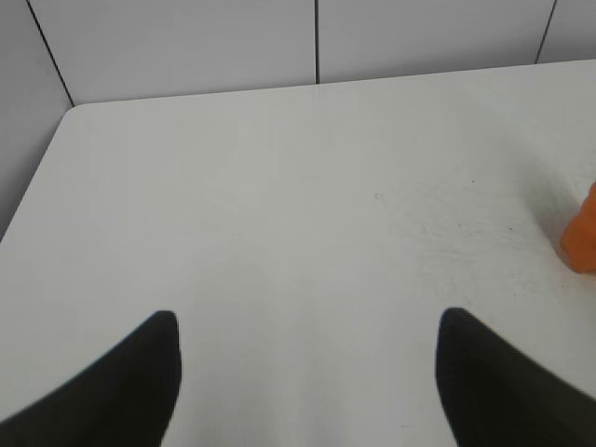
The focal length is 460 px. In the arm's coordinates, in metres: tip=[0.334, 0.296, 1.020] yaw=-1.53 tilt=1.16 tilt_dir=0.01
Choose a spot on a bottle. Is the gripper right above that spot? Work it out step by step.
Bottle: pixel (582, 240)
Going straight down, the gripper lands: below the picture
Error right in the picture ≈ 0.254 m
Error up in the picture ≈ 0.209 m
Picture right, in the arm's axes = (cos(yaw), sin(yaw)) = (cos(-1.53), sin(-1.53)) = (0.041, -0.999)
Picture up, in the arm's axes = (-sin(yaw), cos(yaw)) = (0.999, 0.041)
Move = error right × picture right + error up × picture up = 0.254 × (0.041, -0.999) + 0.209 × (0.999, 0.041) = (0.219, -0.245) m
Goal = tip + move = (0.334, 0.296) + (0.219, -0.245) = (0.553, 0.051) m
Distance to move = √(0.219² + (-0.245)²) = 0.329 m
Lined up (within 0.02 m)? 0.329 ≥ 0.02, so no
